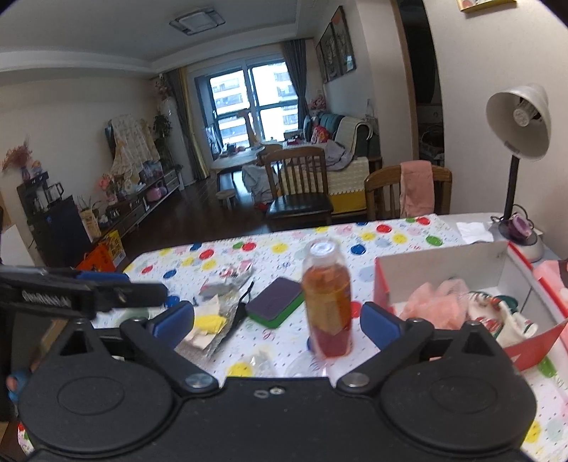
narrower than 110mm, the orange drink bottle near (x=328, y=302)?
Yep.
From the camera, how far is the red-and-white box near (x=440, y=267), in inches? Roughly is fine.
The red-and-white box near (x=440, y=267) sits about 15in away.
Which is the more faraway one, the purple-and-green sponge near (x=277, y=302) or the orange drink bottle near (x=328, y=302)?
The purple-and-green sponge is more distant.
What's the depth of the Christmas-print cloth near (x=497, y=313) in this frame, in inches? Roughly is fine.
The camera is 10in from the Christmas-print cloth near (x=497, y=313).
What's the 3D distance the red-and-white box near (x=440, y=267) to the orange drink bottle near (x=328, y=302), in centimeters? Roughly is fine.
My estimate is 23cm.
